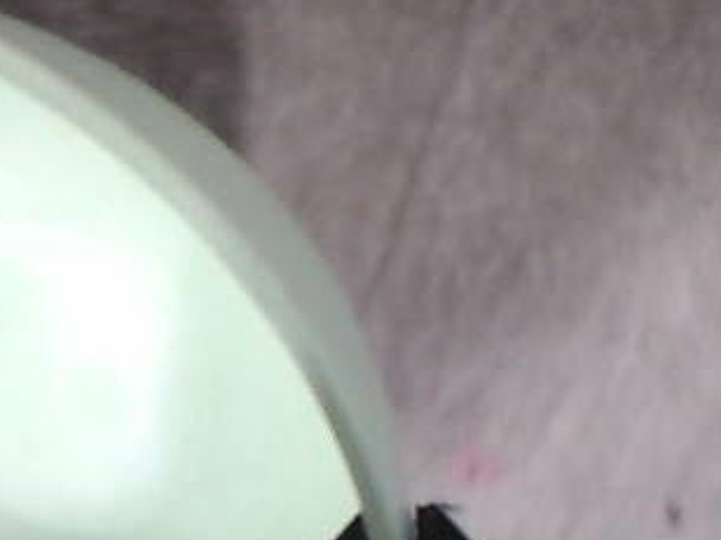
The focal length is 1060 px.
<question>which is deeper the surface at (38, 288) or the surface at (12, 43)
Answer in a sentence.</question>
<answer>The surface at (38, 288), it's more distant.</answer>
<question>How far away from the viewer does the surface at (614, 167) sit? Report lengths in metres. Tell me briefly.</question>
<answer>0.171 m.</answer>
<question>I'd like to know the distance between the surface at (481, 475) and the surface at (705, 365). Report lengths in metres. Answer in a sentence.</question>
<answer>My estimate is 0.045 m.</answer>
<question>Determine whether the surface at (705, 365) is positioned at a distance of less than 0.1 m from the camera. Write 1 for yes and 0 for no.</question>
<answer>0</answer>
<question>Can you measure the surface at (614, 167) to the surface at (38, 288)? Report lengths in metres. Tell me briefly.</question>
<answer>Close to 0.092 m.</answer>
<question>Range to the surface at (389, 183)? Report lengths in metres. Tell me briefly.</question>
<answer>Looks like 0.177 m.</answer>
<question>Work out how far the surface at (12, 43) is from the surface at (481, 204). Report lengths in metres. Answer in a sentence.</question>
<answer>I'd say 0.092 m.</answer>
